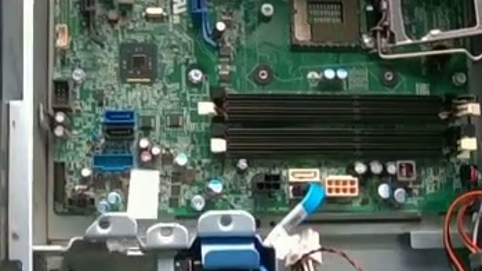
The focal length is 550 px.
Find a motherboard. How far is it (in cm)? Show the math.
Pixel: (261, 29)
Edge pixels: (53, 44), (463, 44)
Size in the image = 463 - 53 = 410 px
Physical size: about 23.2 cm
Distance = focal length * physical size / size in the image = 550 * 23.2 / 410 = 31.1 cm
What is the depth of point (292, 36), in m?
0.314
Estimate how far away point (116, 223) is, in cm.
16.1
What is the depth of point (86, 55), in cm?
30.6
